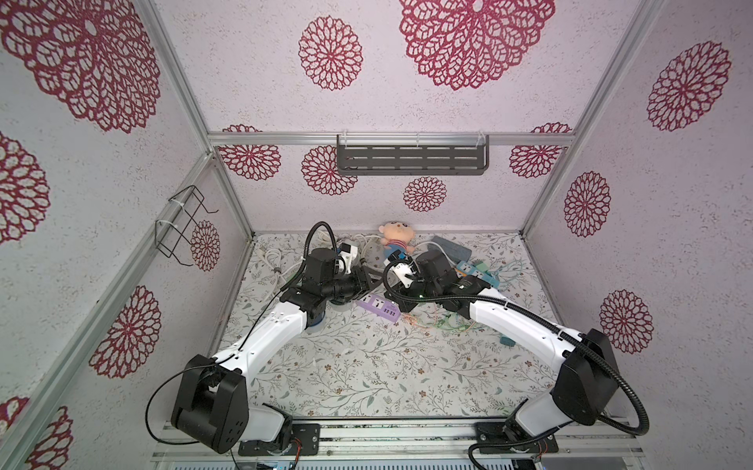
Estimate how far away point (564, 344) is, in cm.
45.9
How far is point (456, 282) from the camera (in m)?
0.645
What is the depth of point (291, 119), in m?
0.912
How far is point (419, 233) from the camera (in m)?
1.249
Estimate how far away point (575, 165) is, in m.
0.987
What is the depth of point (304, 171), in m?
1.059
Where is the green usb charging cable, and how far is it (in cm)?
(441, 324), 96.5 cm
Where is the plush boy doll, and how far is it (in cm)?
(399, 233), 112.6 cm
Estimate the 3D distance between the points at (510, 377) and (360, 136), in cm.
86.5
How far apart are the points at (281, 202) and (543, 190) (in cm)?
101.7
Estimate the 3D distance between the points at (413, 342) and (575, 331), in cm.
52.7
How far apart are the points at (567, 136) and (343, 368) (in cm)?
103.4
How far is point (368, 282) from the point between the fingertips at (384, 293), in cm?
10.6
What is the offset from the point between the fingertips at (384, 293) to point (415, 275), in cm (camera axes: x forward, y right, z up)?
-9.1, 7.3, 5.6
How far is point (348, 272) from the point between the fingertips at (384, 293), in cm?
13.5
